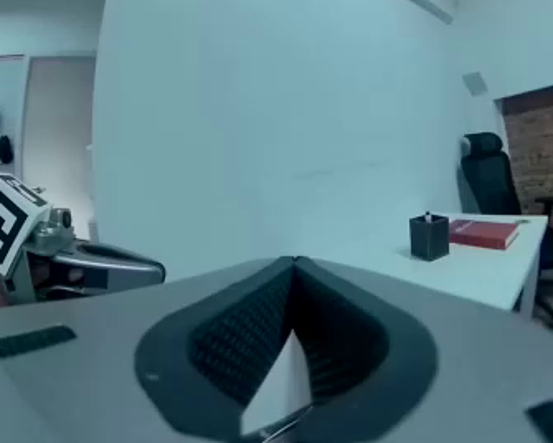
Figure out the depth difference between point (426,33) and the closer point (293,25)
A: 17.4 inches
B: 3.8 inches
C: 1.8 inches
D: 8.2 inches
A
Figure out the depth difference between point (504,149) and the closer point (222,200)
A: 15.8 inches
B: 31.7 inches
B
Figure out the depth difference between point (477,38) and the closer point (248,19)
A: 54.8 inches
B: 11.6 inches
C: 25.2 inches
C
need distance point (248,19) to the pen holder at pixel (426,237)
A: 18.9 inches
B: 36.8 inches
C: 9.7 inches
B
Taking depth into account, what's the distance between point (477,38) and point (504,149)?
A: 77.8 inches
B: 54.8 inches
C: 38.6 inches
C
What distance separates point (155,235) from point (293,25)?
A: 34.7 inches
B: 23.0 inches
A
